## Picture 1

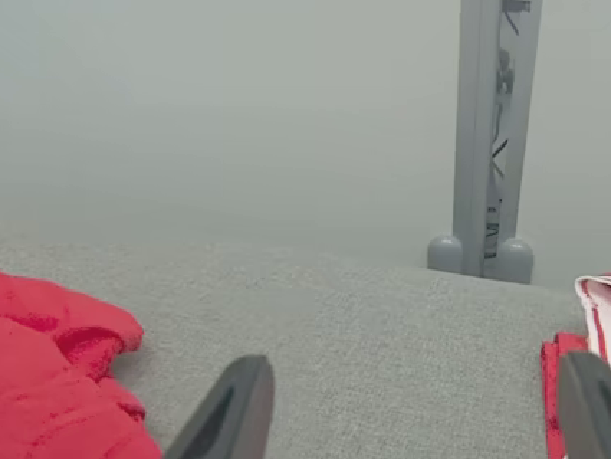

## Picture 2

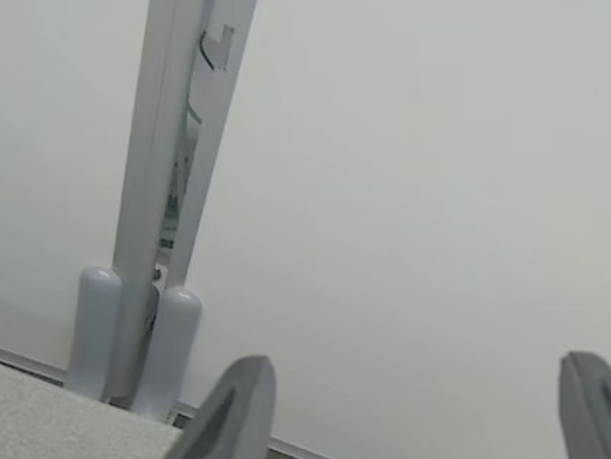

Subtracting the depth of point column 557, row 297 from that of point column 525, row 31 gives -7.9 centimetres.
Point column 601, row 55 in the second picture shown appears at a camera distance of 43.5 centimetres.
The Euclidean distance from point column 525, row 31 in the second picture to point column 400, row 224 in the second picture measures 16.0 centimetres.
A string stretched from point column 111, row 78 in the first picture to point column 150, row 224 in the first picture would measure 17.1 centimetres.
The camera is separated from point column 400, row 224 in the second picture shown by 52.4 centimetres.
